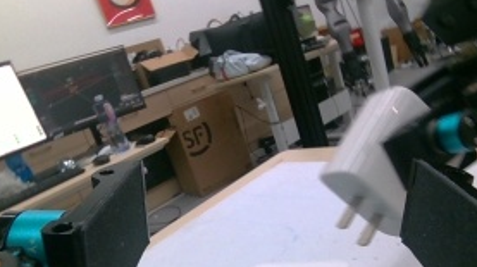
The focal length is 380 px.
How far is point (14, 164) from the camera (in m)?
1.677
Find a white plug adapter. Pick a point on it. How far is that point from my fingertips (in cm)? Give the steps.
Where the fingertips would meet: at (275, 203), depth ≈ 11.4 cm
White plug adapter: at (360, 176), depth ≈ 14.7 cm
Forward = object depth - fingertip depth = 14.7 - 11.4 = 3.3 cm
Right of the fingertips ≈ 3.7 cm
Down from the fingertips ≈ -0.8 cm
Total distance = √(forward² + right² + down²) = √(3.3² + 3.7² + (-0.8)²) = 5.0 cm
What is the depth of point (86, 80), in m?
1.764
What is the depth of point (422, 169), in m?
0.096
